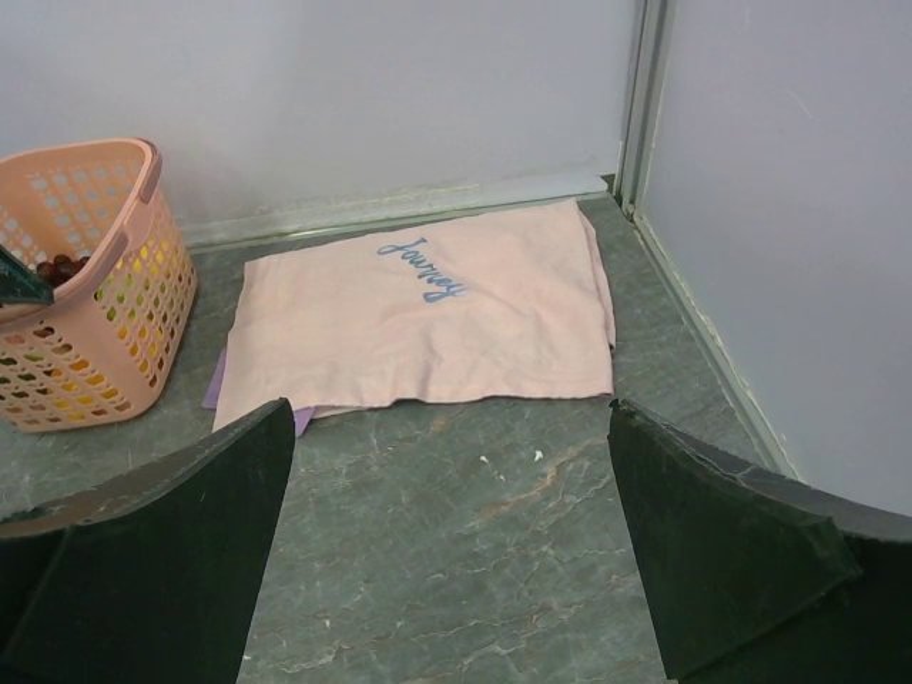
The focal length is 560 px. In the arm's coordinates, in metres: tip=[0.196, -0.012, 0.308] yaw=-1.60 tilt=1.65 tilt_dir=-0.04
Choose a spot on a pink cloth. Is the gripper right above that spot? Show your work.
Pink cloth: pixel (463, 309)
Spot straight below the gripper: (499, 680)
Gap right in the image: about -0.017 m
Gap up in the image: about 0.342 m
Image right, in the arm's axes = (cos(yaw), sin(yaw)) = (cos(-1.60), sin(-1.60)) = (-0.029, -1.000)
Image up, in the arm's axes = (-sin(yaw), cos(yaw)) = (1.000, -0.029)
Move = gap right * image right + gap up * image up = -0.017 * (-0.029, -1.000) + 0.342 * (1.000, -0.029) = (0.342, 0.007) m
New position = tip + move = (0.196, -0.012) + (0.342, 0.007) = (0.538, -0.005) m
Length of the move = sqrt(0.342^2 + 0.007^2) = 0.342 m
Lined up (within 0.02 m)? 0.342 >= 0.02, so no
